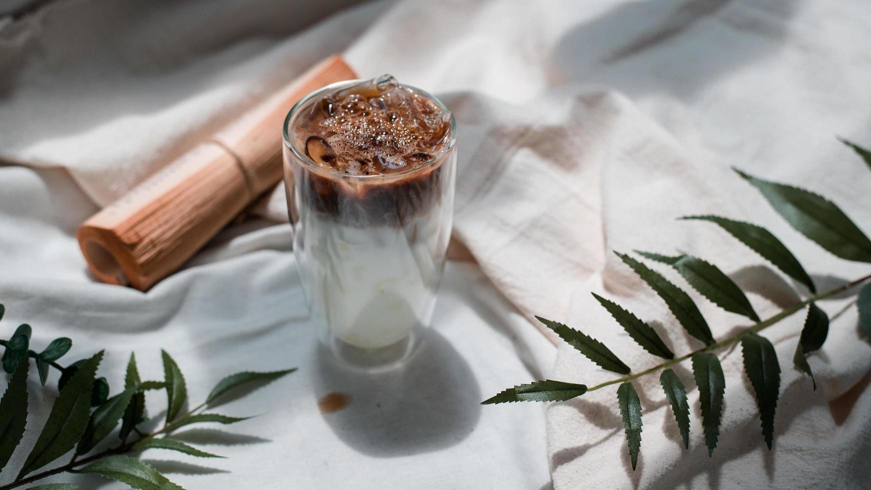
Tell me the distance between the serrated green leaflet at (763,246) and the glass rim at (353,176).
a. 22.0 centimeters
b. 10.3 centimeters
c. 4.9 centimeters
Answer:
a
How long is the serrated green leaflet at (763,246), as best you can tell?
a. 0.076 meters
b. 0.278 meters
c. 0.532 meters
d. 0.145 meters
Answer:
a
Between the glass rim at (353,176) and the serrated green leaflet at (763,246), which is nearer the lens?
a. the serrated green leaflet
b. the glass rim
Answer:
b
